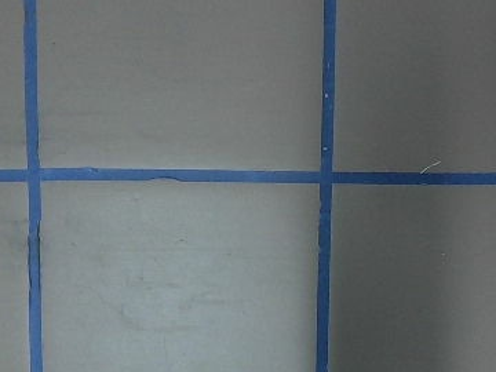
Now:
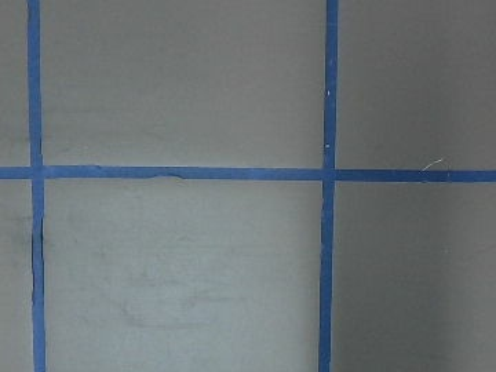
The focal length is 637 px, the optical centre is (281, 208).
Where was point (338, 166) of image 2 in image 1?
[335, 168]
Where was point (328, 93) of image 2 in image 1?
[326, 95]
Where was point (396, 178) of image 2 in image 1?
[393, 180]
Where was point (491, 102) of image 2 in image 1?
[489, 105]
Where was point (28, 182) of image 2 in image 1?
[24, 185]
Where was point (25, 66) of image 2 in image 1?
[22, 69]
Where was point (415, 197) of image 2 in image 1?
[413, 200]
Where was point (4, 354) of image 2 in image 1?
[1, 357]
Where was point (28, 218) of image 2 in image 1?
[25, 220]
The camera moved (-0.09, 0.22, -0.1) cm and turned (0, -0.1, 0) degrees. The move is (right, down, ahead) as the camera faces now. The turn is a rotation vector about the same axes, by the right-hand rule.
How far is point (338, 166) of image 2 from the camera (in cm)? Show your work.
Same point in image 1: (335, 168)
Lens distortion: small
Corrected for the turn = (335, 168) rotated by (0, 0.1, 0) degrees = (336, 168)
Parallax in x = 336 - 338 = -2 px, too small to triangulate
Depth ≈ 52.6 cm
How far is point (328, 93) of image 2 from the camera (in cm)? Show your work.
Same point in image 1: (326, 95)
Lens distortion: small
Corrected for the turn = (326, 95) rotated by (0, 0.1, 0) degrees = (327, 95)
Parallax in y = 95 - 93 = 2 px, too small to triangulate
Depth ≈ 52.1 cm
